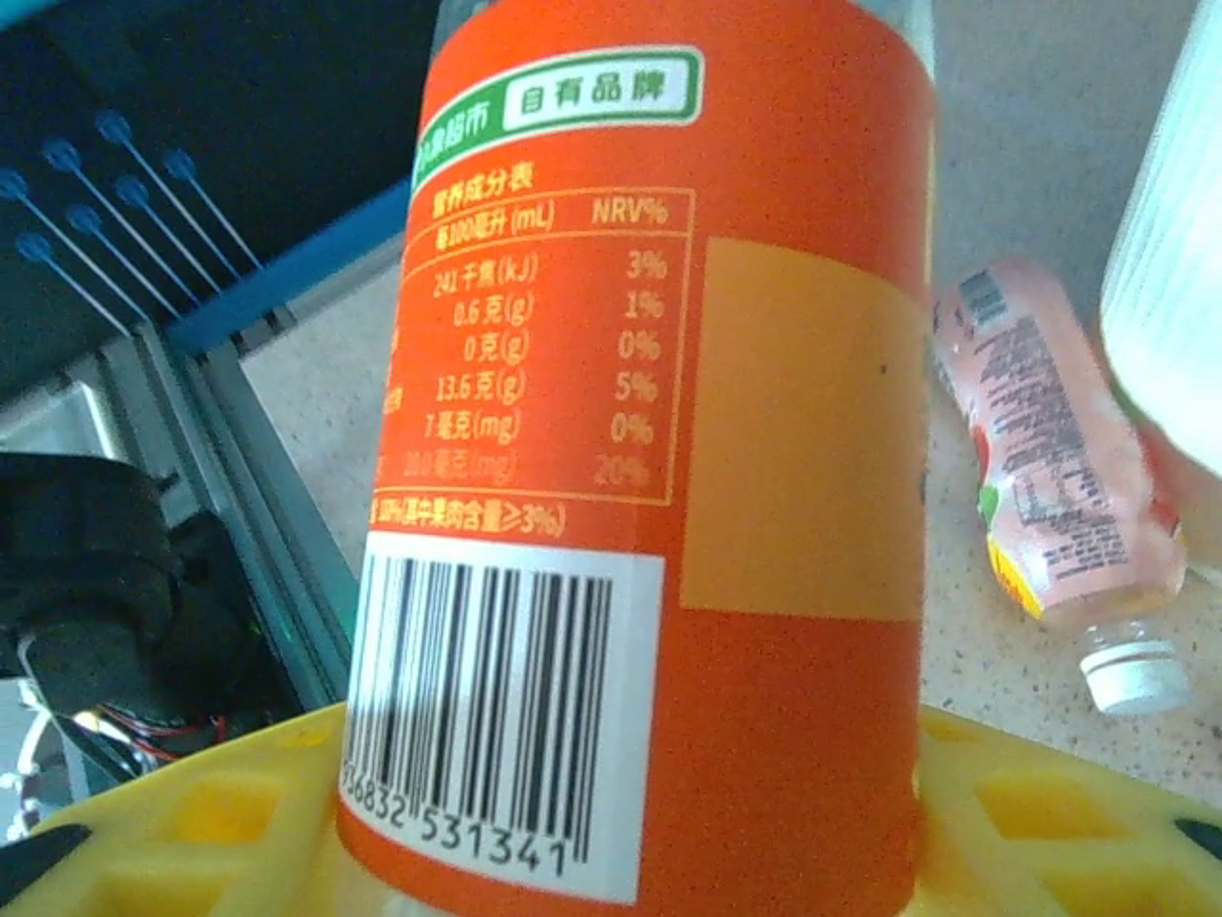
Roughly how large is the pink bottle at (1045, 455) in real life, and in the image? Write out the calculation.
Physical size ≈ 20.0 cm
Edges: (967, 275), (1157, 711)
Size in the image = √((1157 - 967)² + (711 - 275)²) = 476 px
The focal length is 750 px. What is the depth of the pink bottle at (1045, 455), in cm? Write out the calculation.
Depth = focal length · physical size / size in the image = 750 · 20.0 / 476 = 31.5 cm
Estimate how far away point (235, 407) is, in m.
0.52
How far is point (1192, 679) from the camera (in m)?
0.30
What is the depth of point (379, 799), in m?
0.06
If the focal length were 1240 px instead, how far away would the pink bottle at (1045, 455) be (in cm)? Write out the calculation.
Depth = focal length · physical size / size in the image = 1240 · 20.0 / 476 = 52.1 cm
